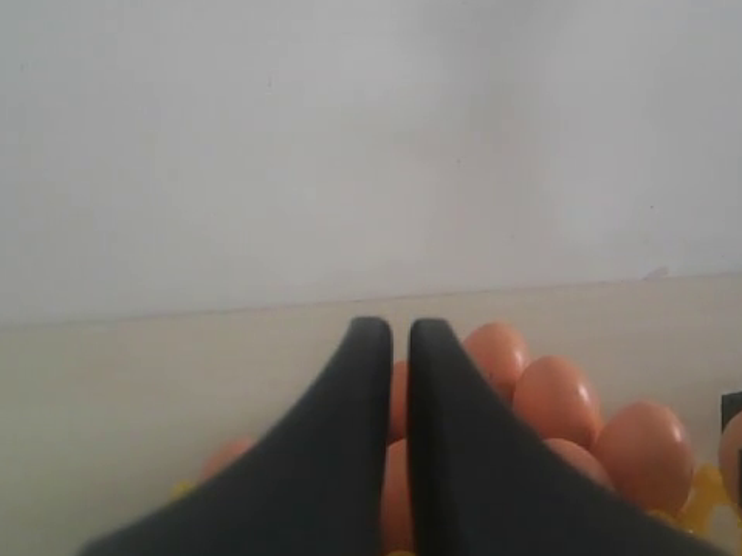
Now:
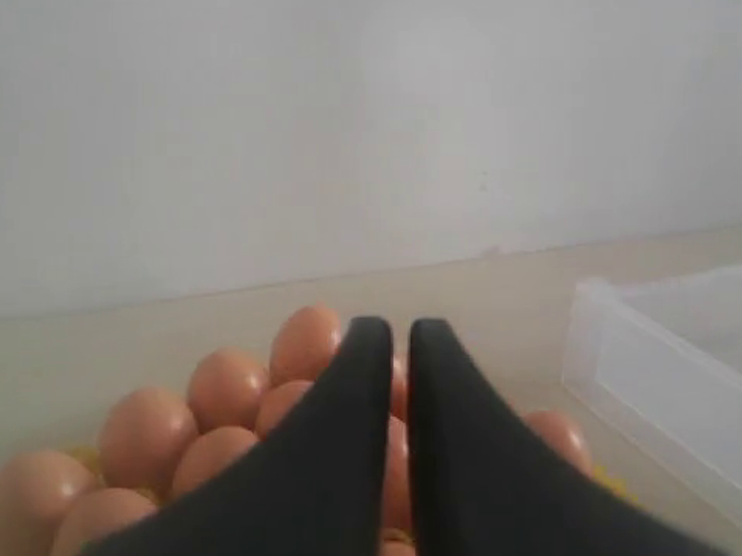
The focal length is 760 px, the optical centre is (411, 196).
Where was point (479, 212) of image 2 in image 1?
[645, 232]
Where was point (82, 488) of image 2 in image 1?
hidden
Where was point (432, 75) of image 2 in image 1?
[602, 89]
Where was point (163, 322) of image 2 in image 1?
[331, 327]
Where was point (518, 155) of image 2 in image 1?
[690, 173]
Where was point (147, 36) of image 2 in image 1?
[328, 54]
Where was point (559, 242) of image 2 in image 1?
[733, 266]
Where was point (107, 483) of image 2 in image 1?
hidden
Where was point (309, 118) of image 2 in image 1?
[475, 133]
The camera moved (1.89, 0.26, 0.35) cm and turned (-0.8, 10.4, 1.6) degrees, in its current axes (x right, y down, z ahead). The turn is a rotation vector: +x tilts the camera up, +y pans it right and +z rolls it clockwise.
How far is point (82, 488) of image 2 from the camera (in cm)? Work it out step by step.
In image 1: hidden, so can't triangulate
Depth by eye ~ 31.7 cm
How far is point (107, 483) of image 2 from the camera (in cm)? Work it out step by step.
In image 1: hidden, so can't triangulate
Depth by eye ~ 33.7 cm
